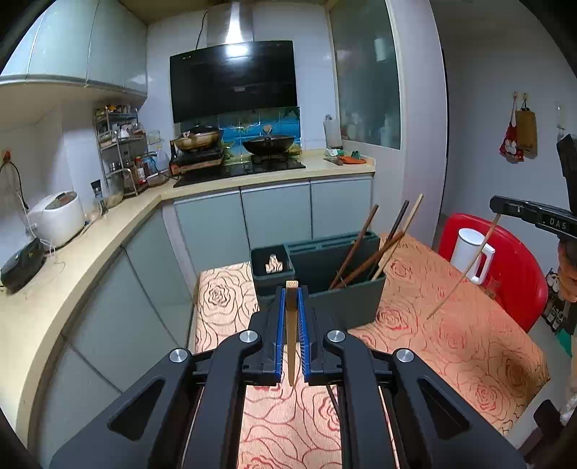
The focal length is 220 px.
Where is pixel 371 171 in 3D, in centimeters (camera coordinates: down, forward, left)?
(-38.6, 117.1, -47.8)

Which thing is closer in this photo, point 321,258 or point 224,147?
point 321,258

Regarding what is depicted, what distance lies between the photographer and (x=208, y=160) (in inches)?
44.04

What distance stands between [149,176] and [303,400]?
1497 mm

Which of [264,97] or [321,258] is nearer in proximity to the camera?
[321,258]

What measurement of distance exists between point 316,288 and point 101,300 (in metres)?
0.614

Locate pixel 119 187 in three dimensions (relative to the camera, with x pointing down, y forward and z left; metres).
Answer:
(-0.311, 1.017, 1.003)

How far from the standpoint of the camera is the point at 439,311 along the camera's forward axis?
378 mm

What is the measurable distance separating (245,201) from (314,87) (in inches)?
41.53

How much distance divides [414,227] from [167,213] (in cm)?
133.7

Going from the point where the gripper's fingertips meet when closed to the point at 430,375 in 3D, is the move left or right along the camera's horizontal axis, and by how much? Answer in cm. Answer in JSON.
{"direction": "right", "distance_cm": 4.8}

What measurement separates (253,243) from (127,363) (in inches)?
35.87

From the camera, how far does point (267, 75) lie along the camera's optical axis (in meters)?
1.183

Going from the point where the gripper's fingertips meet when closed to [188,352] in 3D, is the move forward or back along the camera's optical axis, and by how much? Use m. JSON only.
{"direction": "back", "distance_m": 0.063}

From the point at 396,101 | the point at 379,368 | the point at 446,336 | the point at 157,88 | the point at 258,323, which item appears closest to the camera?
the point at 379,368

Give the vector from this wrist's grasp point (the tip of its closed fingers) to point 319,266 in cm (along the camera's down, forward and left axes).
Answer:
(0.7, 21.7, -5.0)

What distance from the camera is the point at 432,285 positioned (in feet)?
1.479

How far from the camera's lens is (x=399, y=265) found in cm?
53.5

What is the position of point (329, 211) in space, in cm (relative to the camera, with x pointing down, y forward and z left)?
(-16.0, 124.7, -23.8)

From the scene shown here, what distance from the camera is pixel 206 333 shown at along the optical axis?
0.395 metres

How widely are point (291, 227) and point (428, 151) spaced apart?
2.809 ft

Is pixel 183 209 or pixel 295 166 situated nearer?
pixel 183 209

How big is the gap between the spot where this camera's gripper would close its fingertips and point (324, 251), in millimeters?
215

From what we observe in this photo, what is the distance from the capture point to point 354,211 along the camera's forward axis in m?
1.279

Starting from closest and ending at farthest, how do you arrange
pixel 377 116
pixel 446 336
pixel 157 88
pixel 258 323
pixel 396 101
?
pixel 258 323
pixel 446 336
pixel 396 101
pixel 377 116
pixel 157 88

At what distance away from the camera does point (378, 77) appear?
873 millimetres

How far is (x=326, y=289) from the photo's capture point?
1.232 ft
